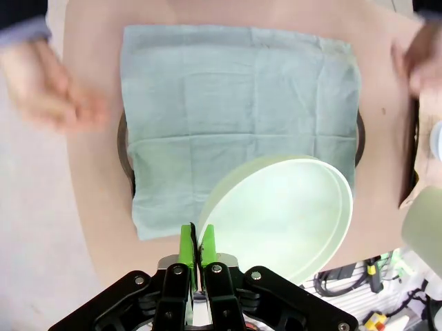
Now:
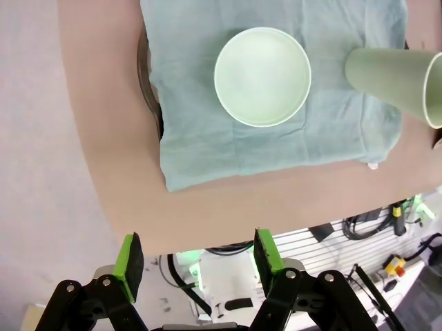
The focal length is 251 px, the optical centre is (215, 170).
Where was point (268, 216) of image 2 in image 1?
hidden
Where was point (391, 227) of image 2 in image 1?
[368, 285]
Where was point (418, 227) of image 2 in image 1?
[398, 284]
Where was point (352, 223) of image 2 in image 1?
[323, 281]
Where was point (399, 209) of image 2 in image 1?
[373, 267]
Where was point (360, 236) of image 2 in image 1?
[333, 294]
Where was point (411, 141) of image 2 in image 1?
[372, 204]
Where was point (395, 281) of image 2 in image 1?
out of view
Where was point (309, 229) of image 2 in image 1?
hidden
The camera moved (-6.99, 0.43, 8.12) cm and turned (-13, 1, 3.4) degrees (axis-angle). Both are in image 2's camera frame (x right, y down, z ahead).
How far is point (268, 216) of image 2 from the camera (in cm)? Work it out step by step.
In image 1: hidden, so can't triangulate
Estimated depth ~ 42.5 cm
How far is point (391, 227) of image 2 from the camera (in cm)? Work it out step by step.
In image 1: (368, 285)
Lens distortion: too large to triangulate
Estimated depth ~ 75.0 cm
